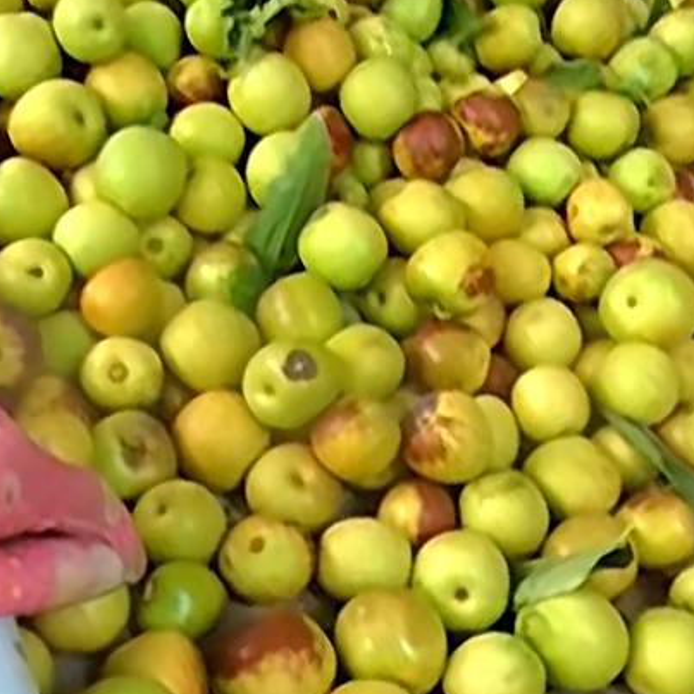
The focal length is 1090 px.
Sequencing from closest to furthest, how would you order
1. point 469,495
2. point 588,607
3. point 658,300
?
point 588,607 < point 469,495 < point 658,300

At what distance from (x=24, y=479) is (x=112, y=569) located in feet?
0.154

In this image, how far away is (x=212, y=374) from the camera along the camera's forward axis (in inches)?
17.88

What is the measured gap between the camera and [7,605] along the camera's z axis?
30.8 cm

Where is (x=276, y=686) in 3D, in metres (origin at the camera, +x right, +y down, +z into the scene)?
(-0.023, 0.113, 0.361)

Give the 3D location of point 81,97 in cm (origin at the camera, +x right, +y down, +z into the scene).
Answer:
(-11.8, -11.1, 48.3)

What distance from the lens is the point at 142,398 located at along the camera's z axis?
44.7 centimetres

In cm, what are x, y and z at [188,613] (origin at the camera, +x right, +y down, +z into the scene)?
(-5.7, 9.7, 39.3)

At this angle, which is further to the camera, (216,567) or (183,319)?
(183,319)

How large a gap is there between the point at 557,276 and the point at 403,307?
0.076m

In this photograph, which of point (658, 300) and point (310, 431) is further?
point (658, 300)

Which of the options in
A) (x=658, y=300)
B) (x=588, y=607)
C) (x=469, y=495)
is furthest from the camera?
(x=658, y=300)

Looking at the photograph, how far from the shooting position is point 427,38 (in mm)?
588

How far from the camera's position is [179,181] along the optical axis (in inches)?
19.04

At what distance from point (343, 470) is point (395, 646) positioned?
0.250 feet

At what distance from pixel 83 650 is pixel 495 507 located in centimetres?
16.7

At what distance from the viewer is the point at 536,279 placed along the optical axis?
20.44 inches

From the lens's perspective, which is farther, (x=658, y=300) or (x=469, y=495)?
(x=658, y=300)

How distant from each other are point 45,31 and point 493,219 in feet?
0.733

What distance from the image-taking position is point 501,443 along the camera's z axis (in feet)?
1.545

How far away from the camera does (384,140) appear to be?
0.534 metres

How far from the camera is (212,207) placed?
1.639 ft

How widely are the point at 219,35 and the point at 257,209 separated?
89mm
